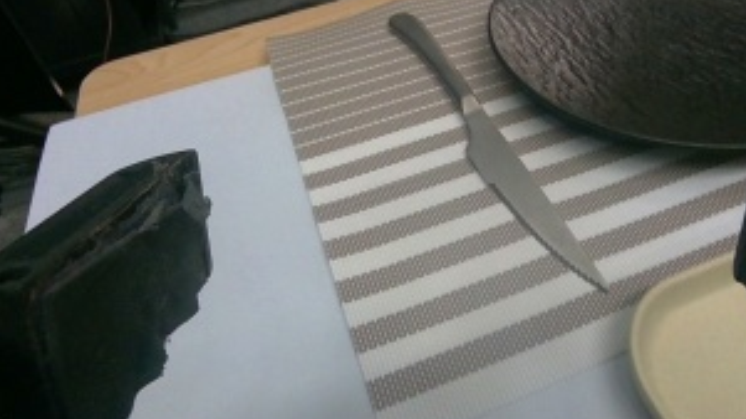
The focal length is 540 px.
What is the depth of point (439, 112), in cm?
29.8
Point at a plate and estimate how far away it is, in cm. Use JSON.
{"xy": [695, 35], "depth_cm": 31.2}
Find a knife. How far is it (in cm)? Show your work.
Location: (499, 157)
Opposite edges: (476, 168), (509, 145)
Size in the image = √((509 − 476)² + (168 − 145)²) = 40 px
True size ≈ 2.1 cm
Distance = focal length × true size / size in the image = 540 × 2.1 / 40 = 28.4 cm
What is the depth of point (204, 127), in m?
0.308
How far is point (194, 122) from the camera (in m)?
0.313
